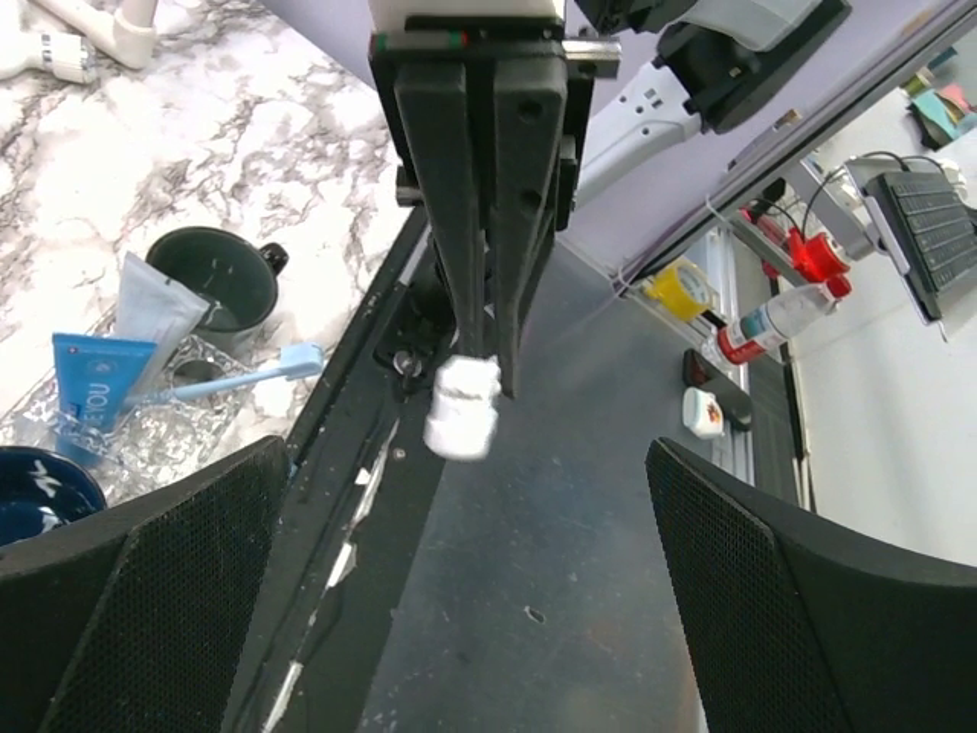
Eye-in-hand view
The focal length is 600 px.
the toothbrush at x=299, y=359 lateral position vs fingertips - Left by 12.3cm.
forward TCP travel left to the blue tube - 12.4cm.
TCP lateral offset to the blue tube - Left by 20.5cm.
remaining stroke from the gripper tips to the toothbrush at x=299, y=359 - 18.3cm.
